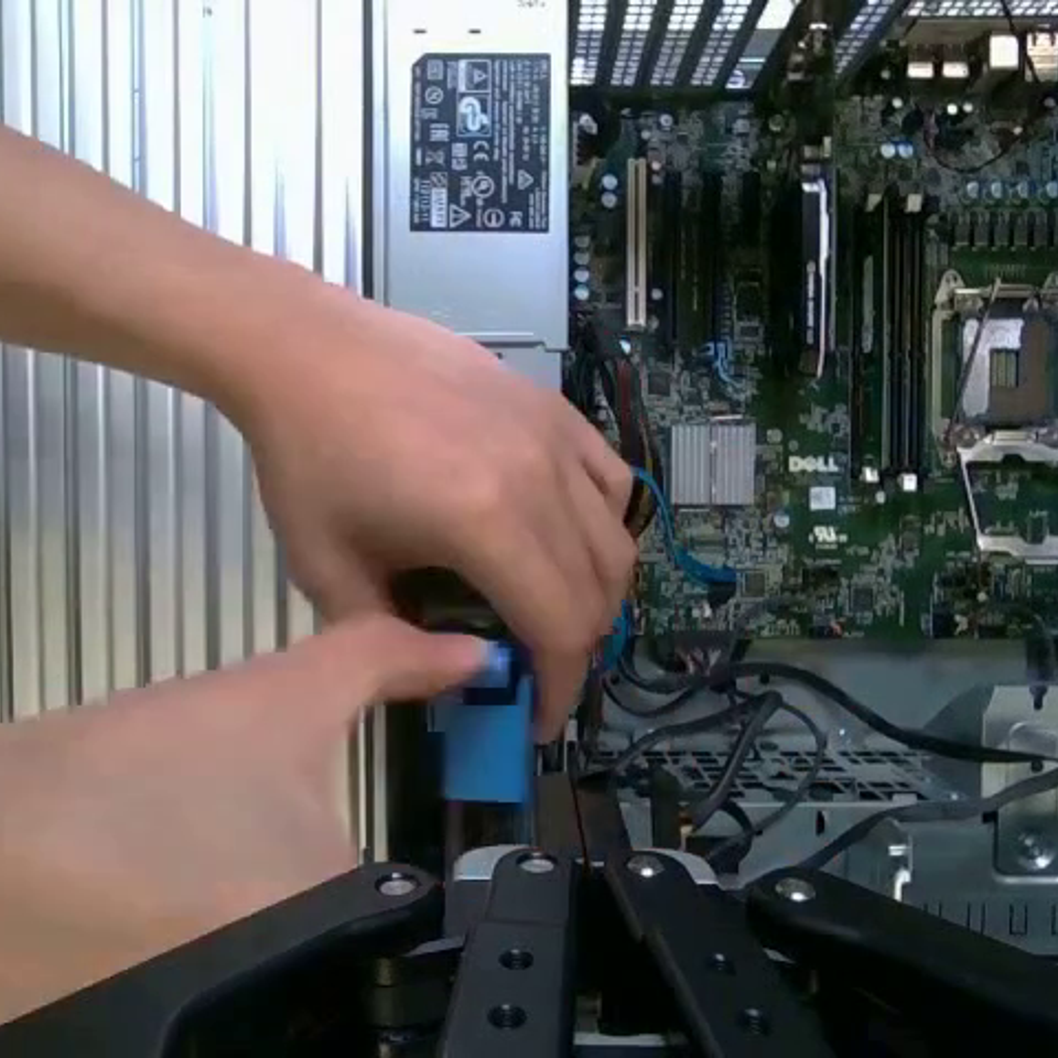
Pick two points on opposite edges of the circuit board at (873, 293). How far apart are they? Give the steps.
Physical size ≈ 28.1 cm
Edge pixels: (871, 97), (877, 635)
Apparent size = √((877 - 871)² + (635 - 97)²) = 538 px
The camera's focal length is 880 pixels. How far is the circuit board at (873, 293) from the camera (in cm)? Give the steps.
Distance from the camera = focal length × physical size / apparent size = 880 × 28.1 / 538 = 46.0 cm
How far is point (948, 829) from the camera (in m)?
0.387
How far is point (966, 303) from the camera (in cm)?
45.2
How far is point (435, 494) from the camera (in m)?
0.224
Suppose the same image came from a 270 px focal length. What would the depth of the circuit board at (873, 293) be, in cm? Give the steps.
Distance from the camera = focal length × physical size / apparent size = 270 × 28.1 / 538 = 14.1 cm
